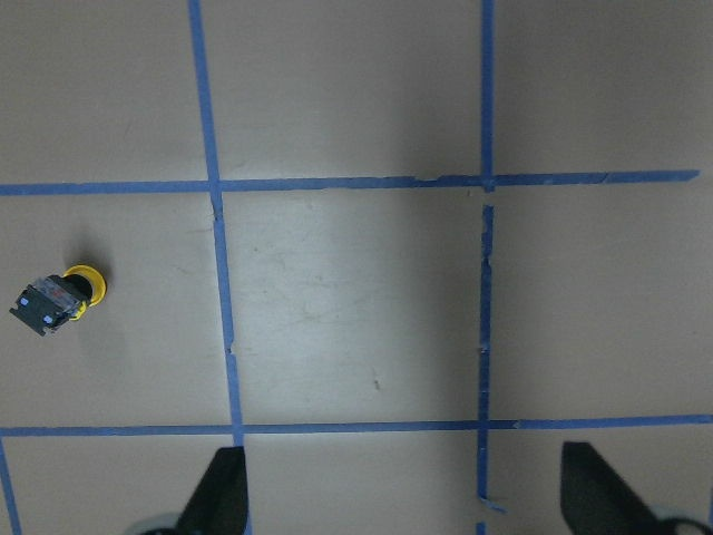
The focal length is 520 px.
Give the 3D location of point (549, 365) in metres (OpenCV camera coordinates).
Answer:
(0.177, 0.095, 0.500)

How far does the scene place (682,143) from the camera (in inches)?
17.59

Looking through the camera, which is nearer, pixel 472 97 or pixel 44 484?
pixel 472 97

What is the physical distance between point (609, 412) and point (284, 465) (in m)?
0.33

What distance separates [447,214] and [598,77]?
167 mm

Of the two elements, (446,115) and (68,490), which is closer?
(446,115)

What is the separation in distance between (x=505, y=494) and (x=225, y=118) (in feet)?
1.49

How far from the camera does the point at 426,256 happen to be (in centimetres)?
47.2

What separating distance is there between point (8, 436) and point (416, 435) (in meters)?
0.41

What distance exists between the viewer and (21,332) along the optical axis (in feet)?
1.60

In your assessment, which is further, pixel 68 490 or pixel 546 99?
pixel 68 490

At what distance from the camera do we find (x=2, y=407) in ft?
1.67

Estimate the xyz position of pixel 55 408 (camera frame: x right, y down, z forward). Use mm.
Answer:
(-304, 139, 510)

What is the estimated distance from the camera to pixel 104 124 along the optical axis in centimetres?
43.9

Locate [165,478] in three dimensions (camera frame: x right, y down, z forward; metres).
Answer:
(-0.204, 0.217, 0.531)

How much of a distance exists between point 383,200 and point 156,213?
20.1 cm

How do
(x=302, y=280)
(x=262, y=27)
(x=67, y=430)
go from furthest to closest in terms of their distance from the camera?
(x=67, y=430), (x=302, y=280), (x=262, y=27)

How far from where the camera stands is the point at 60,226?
46.3cm

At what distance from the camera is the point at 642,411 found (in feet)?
1.68

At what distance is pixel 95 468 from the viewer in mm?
527

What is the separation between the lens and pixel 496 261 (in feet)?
1.55

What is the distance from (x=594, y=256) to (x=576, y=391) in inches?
5.32

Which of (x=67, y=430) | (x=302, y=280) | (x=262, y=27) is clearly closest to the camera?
(x=262, y=27)
